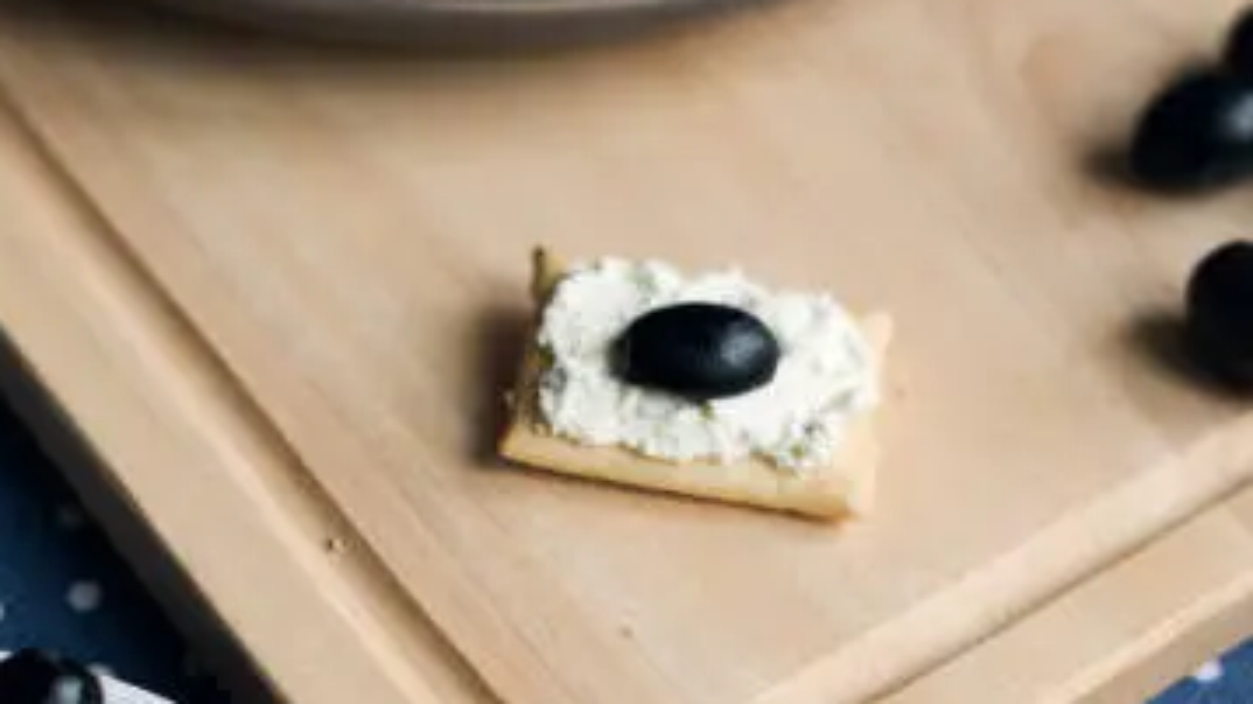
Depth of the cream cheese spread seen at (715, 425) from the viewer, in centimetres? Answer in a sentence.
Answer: The z-distance from the camera to the cream cheese spread seen at (715, 425) is 55.9 centimetres.
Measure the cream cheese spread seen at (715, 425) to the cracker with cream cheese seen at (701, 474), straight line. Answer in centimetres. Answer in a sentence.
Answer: The Euclidean distance from the cream cheese spread seen at (715, 425) to the cracker with cream cheese seen at (701, 474) measures 0.7 centimetres.
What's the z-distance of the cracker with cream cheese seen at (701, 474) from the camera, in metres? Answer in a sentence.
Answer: From the viewpoint of this photo, the cracker with cream cheese seen at (701, 474) is 0.560 metres away.
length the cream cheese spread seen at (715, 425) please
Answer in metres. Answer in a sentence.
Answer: The longest visible dimension of the cream cheese spread seen at (715, 425) is 0.044 metres.
